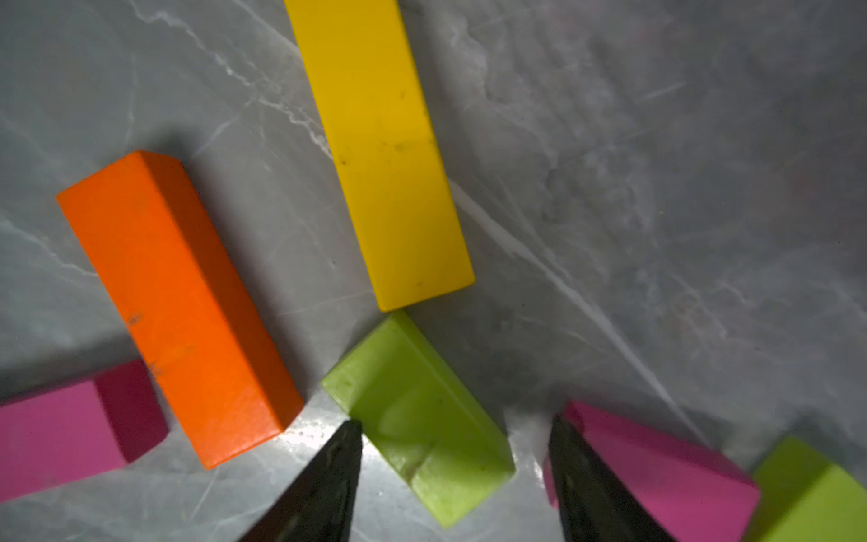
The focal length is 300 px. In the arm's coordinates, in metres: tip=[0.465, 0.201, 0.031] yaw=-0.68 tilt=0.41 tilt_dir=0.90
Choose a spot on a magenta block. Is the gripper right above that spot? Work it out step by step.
Magenta block: at (656, 474)
Spot straight below the gripper: (444, 439)
Offset right in the image ≈ 0.068 m
Offset up in the image ≈ -0.012 m
Image right, in the arm's axes = (cos(yaw), sin(yaw)) = (cos(-0.68), sin(-0.68)) = (0.778, -0.629)
Image up, in the arm's axes = (-sin(yaw), cos(yaw)) = (0.629, 0.778)
Move = offset right × image right + offset up × image up = 0.068 × (0.778, -0.629) + (-0.012) × (0.629, 0.778) = (0.045, -0.052) m
Target = tip + move = (0.465, 0.201) + (0.045, -0.052) = (0.510, 0.149) m
Length of the move = √(0.045² + (-0.052)²) = 0.069 m
Lined up (within 0.02 m)? 0.069 ≥ 0.02, so no
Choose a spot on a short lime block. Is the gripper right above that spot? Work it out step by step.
Short lime block: at (412, 404)
Spot straight below the gripper: (444, 439)
Offset right in the image ≈ -0.009 m
Offset up in the image ≈ 0.012 m
Image right, in the arm's axes = (cos(yaw), sin(yaw)) = (cos(-0.68), sin(-0.68)) = (0.778, -0.629)
Image up, in the arm's axes = (-sin(yaw), cos(yaw)) = (0.629, 0.778)
Move = offset right × image right + offset up × image up = -0.009 × (0.778, -0.629) + 0.012 × (0.629, 0.778) = (0.001, 0.015) m
Target = tip + move = (0.465, 0.201) + (0.001, 0.015) = (0.466, 0.216) m
Length of the move = √(0.001² + 0.015²) = 0.015 m
Lined up (within 0.02 m)? 0.015 < 0.02, so yes
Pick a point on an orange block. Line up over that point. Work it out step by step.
Orange block: at (172, 305)
Spot straight below the gripper: (444, 439)
Offset right in the image ≈ -0.084 m
Offset up in the image ≈ 0.039 m
Image right, in the arm's axes = (cos(yaw), sin(yaw)) = (cos(-0.68), sin(-0.68)) = (0.778, -0.629)
Image up, in the arm's axes = (-sin(yaw), cos(yaw)) = (0.629, 0.778)
Move = offset right × image right + offset up × image up = -0.084 × (0.778, -0.629) + 0.039 × (0.629, 0.778) = (-0.041, 0.083) m
Target = tip + move = (0.465, 0.201) + (-0.041, 0.083) = (0.424, 0.284) m
Length of the move = √((-0.041)² + 0.083²) = 0.093 m
Lined up before moving (within 0.02 m)? 0.093 ≥ 0.02, so no
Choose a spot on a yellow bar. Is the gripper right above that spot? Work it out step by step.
Yellow bar: at (379, 155)
Spot straight below the gripper: (444, 439)
Offset right in the image ≈ -0.019 m
Offset up in the image ≈ 0.081 m
Image right, in the arm's axes = (cos(yaw), sin(yaw)) = (cos(-0.68), sin(-0.68)) = (0.778, -0.629)
Image up, in the arm's axes = (-sin(yaw), cos(yaw)) = (0.629, 0.778)
Move = offset right × image right + offset up × image up = -0.019 × (0.778, -0.629) + 0.081 × (0.629, 0.778) = (0.036, 0.075) m
Target = tip + move = (0.465, 0.201) + (0.036, 0.075) = (0.501, 0.276) m
Length of the move = √(0.036² + 0.075²) = 0.083 m
Lined up (within 0.02 m)? 0.083 ≥ 0.02, so no
